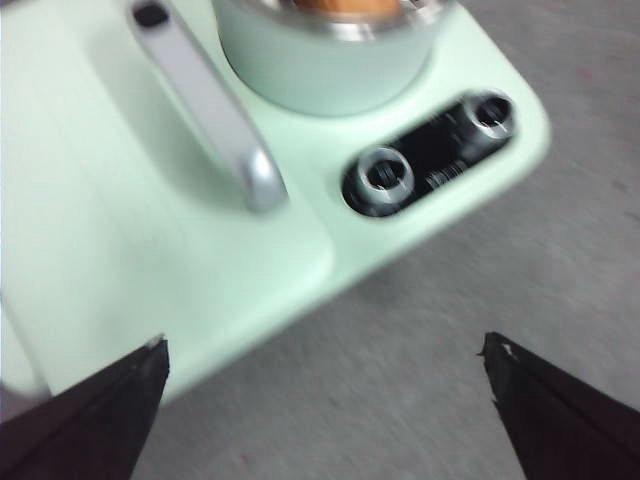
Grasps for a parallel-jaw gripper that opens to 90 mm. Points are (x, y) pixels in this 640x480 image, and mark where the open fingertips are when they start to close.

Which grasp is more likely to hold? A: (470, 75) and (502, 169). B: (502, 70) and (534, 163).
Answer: A

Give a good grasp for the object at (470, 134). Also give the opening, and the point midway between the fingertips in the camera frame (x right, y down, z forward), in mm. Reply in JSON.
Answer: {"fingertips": [[478, 167], [490, 83]], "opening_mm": 65, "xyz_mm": [108, -80, 314]}

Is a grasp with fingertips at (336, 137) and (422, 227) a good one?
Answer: No

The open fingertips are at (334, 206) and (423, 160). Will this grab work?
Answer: Yes

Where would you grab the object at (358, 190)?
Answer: [[343, 210], [414, 156]]

